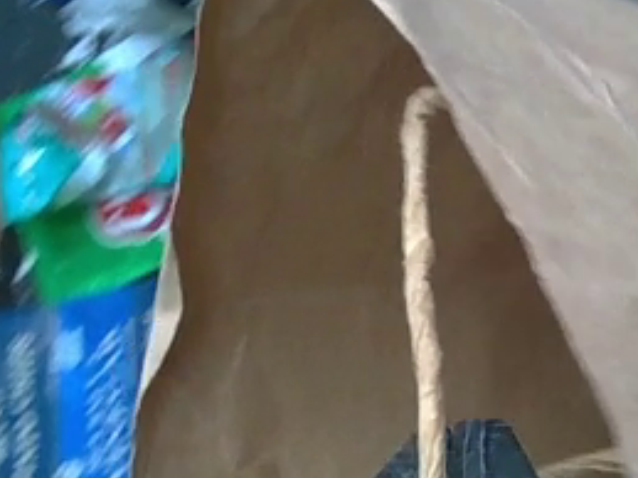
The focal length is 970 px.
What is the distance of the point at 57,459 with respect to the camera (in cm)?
58.4

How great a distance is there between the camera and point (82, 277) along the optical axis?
2.110 ft

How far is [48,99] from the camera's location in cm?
62.1

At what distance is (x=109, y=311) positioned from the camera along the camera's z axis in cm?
60.0

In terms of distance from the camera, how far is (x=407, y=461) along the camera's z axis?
11.8cm

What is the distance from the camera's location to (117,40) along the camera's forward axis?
0.73 m

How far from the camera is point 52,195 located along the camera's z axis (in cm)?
62.9

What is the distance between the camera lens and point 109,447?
573 millimetres

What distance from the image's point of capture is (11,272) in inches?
27.36
